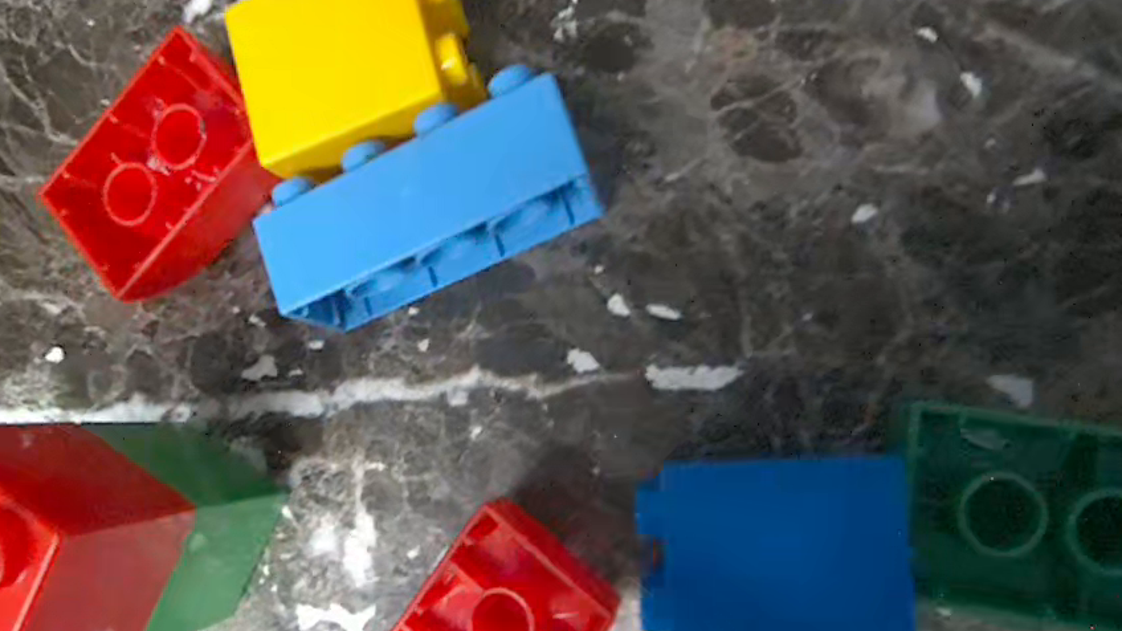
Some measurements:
[request] Using top-left origin pixel coordinates, which of the blue brick at column 449, row 202 or the yellow brick at column 351, row 36 has the minimum vertical coordinate?
(A) the yellow brick (B) the blue brick
[reply] A
[request] If the yellow brick at column 351, row 36 must leave the photo by the nearest side, which way does it travel, right or left?
(A) left (B) right
[reply] A
